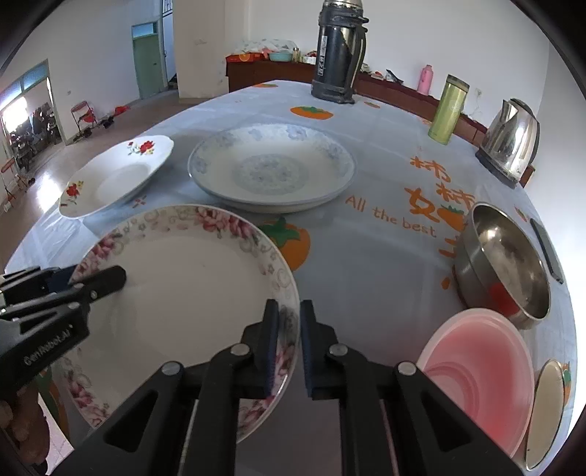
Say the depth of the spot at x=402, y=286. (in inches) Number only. 6.3
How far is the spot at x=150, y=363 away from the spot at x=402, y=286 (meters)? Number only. 0.191
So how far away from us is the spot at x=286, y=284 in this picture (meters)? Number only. 0.129
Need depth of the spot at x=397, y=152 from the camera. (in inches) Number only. 12.4
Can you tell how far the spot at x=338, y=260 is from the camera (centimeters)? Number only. 17.2
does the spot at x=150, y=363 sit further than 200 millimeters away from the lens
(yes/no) No.
